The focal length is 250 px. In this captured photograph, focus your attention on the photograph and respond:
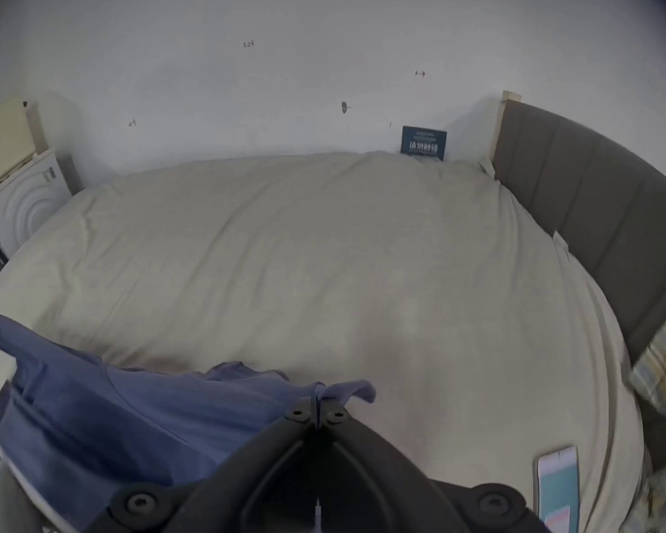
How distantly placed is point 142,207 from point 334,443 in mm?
820

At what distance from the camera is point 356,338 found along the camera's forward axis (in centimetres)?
30.2

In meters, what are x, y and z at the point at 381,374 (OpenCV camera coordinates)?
(0.057, 0.121, 0.267)

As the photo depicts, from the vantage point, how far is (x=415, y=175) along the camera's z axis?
716mm

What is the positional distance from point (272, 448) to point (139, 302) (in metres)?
0.411

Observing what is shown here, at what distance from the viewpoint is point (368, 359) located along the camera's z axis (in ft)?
0.923

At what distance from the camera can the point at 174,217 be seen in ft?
1.786

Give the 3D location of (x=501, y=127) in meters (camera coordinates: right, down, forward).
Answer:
(0.604, -0.507, 0.706)

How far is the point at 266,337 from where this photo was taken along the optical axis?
11.94 inches

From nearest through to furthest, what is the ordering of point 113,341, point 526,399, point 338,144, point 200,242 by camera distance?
point 526,399, point 113,341, point 200,242, point 338,144

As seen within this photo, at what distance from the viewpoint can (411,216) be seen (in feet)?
1.694

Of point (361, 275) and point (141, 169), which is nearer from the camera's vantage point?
point (361, 275)

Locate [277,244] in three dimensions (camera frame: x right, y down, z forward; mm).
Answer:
(-98, -40, 447)

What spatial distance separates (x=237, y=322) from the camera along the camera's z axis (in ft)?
1.051

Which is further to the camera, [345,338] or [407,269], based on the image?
[407,269]

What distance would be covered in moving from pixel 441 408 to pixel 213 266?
15.70 inches

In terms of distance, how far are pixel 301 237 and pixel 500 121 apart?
34.50 inches

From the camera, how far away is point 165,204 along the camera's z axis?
0.608m

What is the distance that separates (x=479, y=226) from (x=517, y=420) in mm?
396

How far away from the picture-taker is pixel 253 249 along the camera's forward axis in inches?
17.18

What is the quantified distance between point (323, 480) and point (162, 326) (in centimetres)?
34.3

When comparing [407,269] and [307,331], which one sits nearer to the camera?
[307,331]

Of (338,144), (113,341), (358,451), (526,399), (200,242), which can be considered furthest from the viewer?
(338,144)
